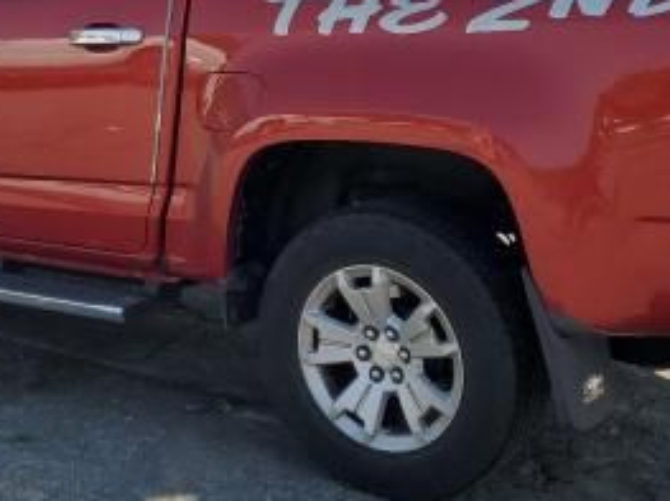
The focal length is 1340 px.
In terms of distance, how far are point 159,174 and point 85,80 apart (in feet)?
1.32

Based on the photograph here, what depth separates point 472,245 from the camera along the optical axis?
3.75 m

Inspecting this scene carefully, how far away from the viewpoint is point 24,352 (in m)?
5.39

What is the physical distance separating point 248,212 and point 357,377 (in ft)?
2.07

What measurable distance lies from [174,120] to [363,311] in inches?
33.4

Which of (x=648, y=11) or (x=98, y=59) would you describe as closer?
(x=648, y=11)

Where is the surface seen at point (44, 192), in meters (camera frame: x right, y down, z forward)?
(-0.99, -0.20, 4.54)

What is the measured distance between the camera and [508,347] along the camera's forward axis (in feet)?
12.1

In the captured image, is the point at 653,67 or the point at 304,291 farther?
the point at 304,291

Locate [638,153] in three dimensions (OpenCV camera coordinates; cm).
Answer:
(75, -24, 333)

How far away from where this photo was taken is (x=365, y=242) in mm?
3820

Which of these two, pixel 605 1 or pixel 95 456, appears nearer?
pixel 605 1

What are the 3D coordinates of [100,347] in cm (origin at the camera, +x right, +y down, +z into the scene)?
(-95, 39, 544)

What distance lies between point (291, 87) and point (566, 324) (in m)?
1.02

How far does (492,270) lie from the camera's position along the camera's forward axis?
3732mm

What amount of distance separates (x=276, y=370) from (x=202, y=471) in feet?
1.38

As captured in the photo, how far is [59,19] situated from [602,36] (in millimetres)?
1889

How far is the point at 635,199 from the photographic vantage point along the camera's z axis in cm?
337

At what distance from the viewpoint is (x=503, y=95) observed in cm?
348

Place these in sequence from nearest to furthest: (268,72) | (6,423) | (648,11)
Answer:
(648,11), (268,72), (6,423)

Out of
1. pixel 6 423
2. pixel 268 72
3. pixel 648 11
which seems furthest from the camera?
pixel 6 423

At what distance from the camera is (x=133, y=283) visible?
4526mm

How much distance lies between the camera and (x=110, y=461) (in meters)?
4.32
